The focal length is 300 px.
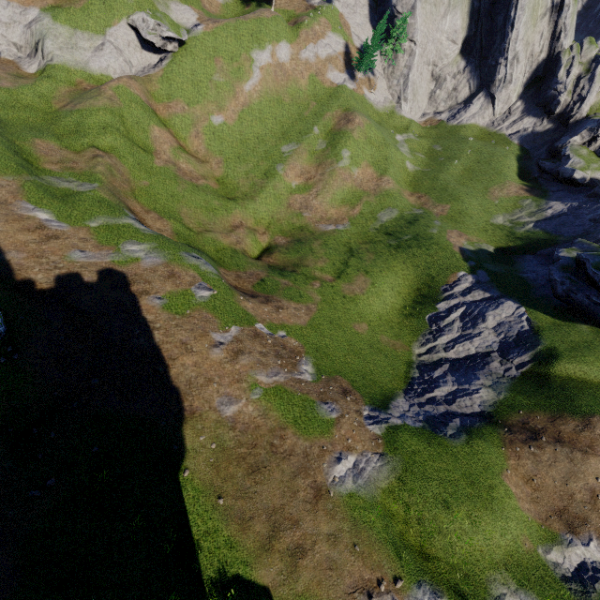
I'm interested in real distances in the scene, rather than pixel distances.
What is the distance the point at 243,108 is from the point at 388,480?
173 feet

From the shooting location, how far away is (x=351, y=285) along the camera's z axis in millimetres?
35656

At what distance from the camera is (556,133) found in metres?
55.2

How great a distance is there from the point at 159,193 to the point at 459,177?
158 feet

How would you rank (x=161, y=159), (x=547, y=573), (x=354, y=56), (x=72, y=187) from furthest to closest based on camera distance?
(x=354, y=56)
(x=161, y=159)
(x=72, y=187)
(x=547, y=573)

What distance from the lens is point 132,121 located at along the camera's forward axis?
37.5 metres

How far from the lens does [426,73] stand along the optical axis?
60375 millimetres

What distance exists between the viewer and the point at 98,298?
67.4ft

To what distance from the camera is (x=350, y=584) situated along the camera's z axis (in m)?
13.9

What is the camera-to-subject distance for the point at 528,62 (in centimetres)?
5591

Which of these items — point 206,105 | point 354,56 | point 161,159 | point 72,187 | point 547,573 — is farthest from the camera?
point 354,56

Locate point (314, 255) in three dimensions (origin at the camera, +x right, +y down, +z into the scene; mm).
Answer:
(1860, -5701, 38406)

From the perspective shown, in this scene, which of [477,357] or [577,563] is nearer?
[577,563]

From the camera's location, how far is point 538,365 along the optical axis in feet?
88.6

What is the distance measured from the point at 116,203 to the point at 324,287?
22570 millimetres

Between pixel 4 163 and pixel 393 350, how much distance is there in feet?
129

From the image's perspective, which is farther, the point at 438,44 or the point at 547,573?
the point at 438,44

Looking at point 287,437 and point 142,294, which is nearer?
point 287,437

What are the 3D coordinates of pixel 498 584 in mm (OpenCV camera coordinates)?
(10529, 15108, 15930)

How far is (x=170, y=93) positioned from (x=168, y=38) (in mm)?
7443

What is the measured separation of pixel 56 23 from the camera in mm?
38344

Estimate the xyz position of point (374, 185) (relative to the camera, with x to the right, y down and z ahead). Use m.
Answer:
(11.99, -18.47, 48.25)

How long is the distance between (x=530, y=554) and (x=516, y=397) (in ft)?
37.5
